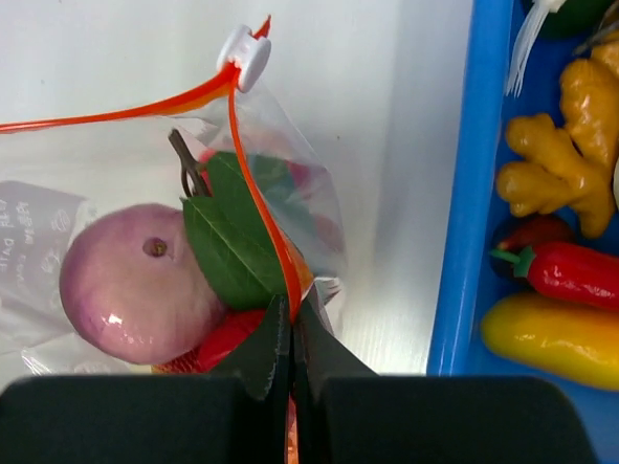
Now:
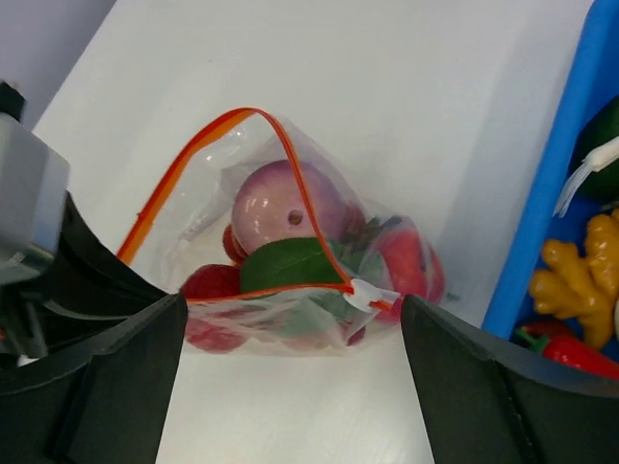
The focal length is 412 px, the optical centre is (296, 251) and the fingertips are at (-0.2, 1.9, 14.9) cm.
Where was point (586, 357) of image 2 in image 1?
[579, 265]
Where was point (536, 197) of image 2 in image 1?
[478, 75]
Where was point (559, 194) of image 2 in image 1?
[509, 63]
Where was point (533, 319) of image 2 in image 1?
[512, 226]
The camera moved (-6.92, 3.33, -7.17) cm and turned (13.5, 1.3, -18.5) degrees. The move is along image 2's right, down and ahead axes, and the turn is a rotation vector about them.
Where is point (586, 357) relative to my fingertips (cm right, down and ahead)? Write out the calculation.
Same point in image 1: (579, 265)
Lens distortion: small
Corrected for the turn = (579, 265) rotated by (-13.5, -1.3, 18.5) degrees = (547, 456)
Shift in y = 456 - 357 = 99 px
Pixels from centre = 456 - 251 = 205 px
Depth = (focal length * move down - pixels from centre * move ahead) / shift = (412 * 3.33 - 205 * (-7.17)) / 99 = (1371.96 - (-1469.85)) / 99 = 2841.81 / 99 = 28.7 cm
Right of the camera: about 20.5 cm
Down from the camera: about 7.5 cm
Offset = (right, down, depth) - fingertips = (20.5, 7.5, 28.7) - (-0.2, 1.9, 14.9) = (20.7, 5.6, 13.8) cm
Between the fingers? no
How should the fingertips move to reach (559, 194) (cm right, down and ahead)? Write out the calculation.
Same point in image 1: (509, 63)
Lens distortion: small
Corrected for the turn = (509, 63) rotated by (-13.5, -1.3, 18.5) degrees = (516, 239)
Shift in y = 239 - 194 = 45 px
Pixels from centre = 239 - 251 = -12 px
Depth = (focal length * move down - pixels from centre * move ahead) / shift = (412 * 3.33 - (-12) * (-7.17)) / 45 = (1371.96 - 86.04) / 45 = 1285.92 / 45 = 28.6 cm
Right of the camera: about 18.5 cm
Down from the camera: about -4.0 cm
Offset = (right, down, depth) - fingertips = (18.5, -4.0, 28.6) - (-0.2, 1.9, 14.9) = (18.7, -5.9, 13.7) cm
Between the fingers? no
